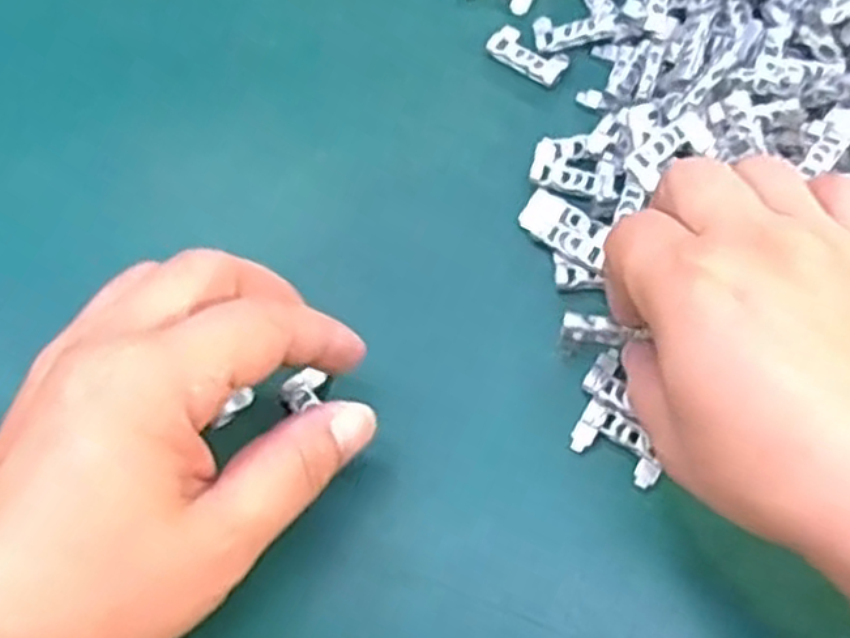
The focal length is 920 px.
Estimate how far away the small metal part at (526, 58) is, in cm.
35.3
